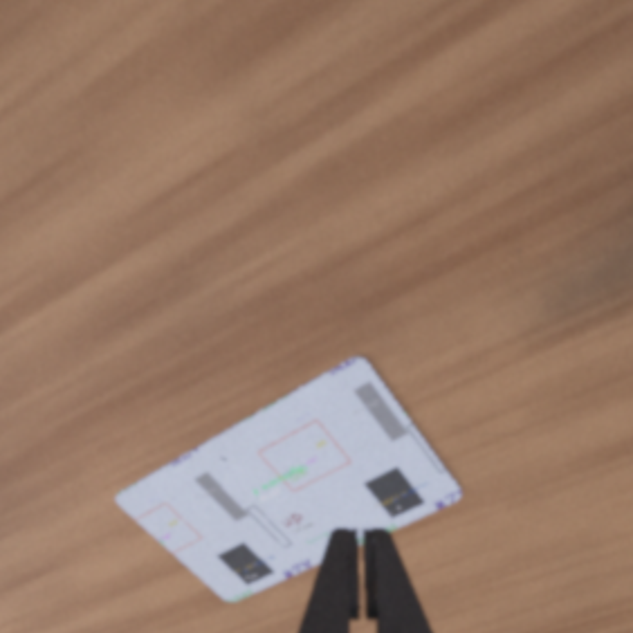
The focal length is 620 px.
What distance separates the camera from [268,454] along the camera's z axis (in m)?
0.17

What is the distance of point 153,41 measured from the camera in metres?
0.13

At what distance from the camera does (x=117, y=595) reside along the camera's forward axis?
19.3cm

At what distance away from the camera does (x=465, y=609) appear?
0.19 m

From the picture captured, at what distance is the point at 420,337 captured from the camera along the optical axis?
148mm

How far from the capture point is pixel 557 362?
0.15 metres

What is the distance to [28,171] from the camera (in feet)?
0.46
